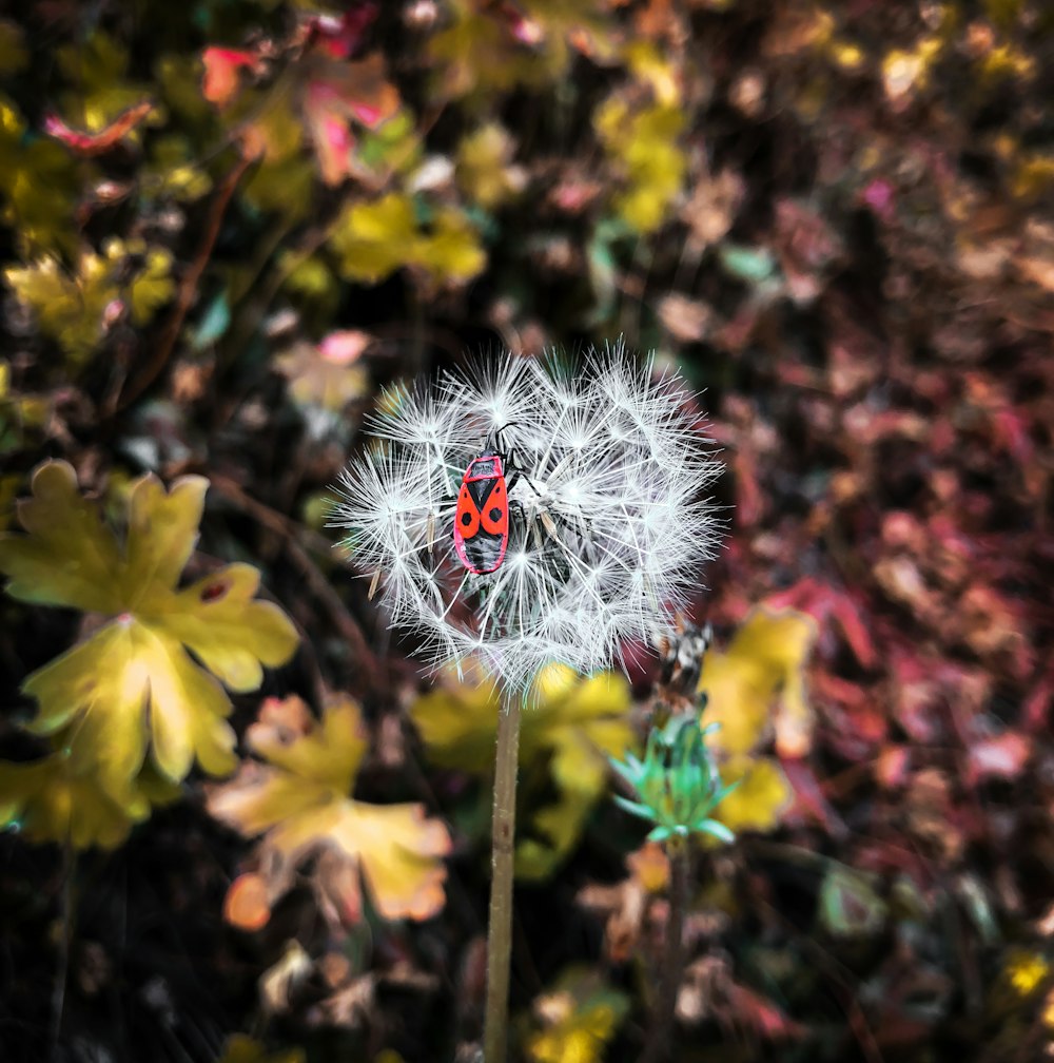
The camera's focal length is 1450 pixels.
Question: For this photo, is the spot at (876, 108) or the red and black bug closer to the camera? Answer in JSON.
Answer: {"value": "red and black bug"}

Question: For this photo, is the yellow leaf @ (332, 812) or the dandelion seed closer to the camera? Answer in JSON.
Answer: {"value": "dandelion seed"}

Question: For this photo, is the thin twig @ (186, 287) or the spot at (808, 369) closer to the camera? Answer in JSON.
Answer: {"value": "thin twig @ (186, 287)"}

